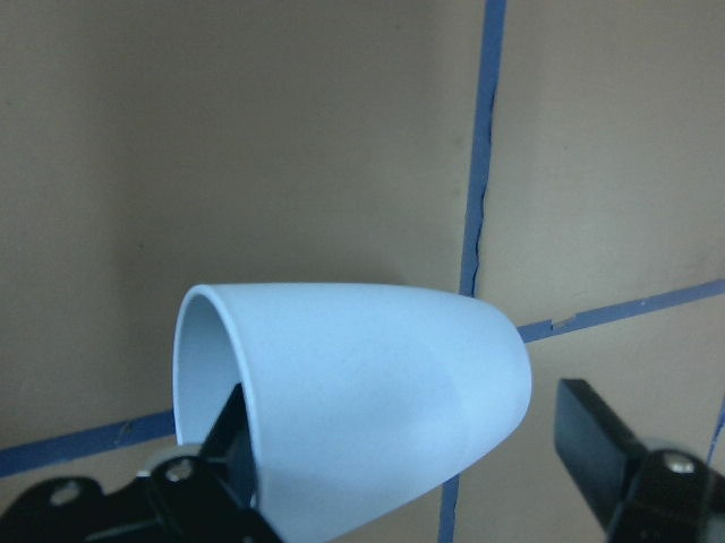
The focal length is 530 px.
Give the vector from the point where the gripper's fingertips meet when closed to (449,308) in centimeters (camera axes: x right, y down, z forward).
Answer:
(1.4, -2.6, 1.4)

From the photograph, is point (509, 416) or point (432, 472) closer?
point (432, 472)

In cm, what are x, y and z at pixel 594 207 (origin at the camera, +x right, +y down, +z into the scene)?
(10.9, -3.1, 26.0)

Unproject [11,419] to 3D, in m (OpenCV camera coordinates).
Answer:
(-0.114, 0.047, 0.166)

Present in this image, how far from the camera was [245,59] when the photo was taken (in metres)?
0.167

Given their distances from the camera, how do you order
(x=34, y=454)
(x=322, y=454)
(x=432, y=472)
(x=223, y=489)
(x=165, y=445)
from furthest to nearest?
(x=165, y=445)
(x=34, y=454)
(x=432, y=472)
(x=322, y=454)
(x=223, y=489)

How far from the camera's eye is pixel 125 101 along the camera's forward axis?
0.511 feet

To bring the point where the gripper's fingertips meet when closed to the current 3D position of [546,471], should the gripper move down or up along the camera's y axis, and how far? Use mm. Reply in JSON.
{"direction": "down", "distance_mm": 78}

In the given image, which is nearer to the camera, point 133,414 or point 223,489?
point 223,489

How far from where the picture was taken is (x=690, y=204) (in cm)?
29.5

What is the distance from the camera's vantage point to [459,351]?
0.522ft

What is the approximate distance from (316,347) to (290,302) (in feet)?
0.052

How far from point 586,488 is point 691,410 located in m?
0.302

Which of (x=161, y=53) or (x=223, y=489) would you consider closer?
(x=223, y=489)

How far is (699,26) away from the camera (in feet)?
0.844

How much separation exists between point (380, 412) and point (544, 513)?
0.767ft

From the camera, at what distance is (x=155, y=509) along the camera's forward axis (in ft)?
0.317

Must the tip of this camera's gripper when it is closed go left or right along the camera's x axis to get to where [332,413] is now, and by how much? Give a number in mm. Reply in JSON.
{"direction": "left", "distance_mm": 21}

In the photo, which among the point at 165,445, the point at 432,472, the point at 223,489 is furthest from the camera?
the point at 165,445

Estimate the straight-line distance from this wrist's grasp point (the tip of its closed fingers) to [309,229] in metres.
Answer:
0.073

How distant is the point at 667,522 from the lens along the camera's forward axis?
0.261ft

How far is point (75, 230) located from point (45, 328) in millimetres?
33

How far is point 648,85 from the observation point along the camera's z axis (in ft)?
0.830

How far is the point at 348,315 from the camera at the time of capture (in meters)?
0.145

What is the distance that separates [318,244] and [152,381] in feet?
0.248

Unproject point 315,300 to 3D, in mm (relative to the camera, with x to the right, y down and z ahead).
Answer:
(-15, 8, 145)

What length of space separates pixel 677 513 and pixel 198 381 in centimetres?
13.5
